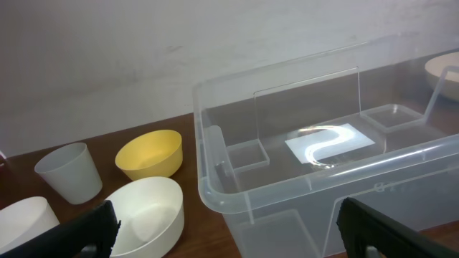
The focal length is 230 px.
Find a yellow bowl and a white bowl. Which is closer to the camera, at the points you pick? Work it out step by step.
Yellow bowl: at (150, 156), depth ≈ 44.6 cm
White bowl: at (147, 201), depth ≈ 33.9 cm
Depths: 33.9 < 44.6
Closer: white bowl
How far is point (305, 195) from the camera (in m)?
0.168
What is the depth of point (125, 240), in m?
0.304
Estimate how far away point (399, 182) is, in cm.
18.6
